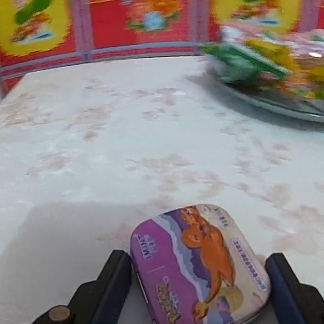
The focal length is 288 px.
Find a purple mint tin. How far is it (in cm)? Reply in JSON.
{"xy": [201, 271], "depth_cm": 10.6}
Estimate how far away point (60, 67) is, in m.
0.334
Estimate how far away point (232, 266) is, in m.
0.107
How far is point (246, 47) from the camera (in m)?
0.203
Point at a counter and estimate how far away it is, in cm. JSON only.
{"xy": [113, 145], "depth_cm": 19.3}
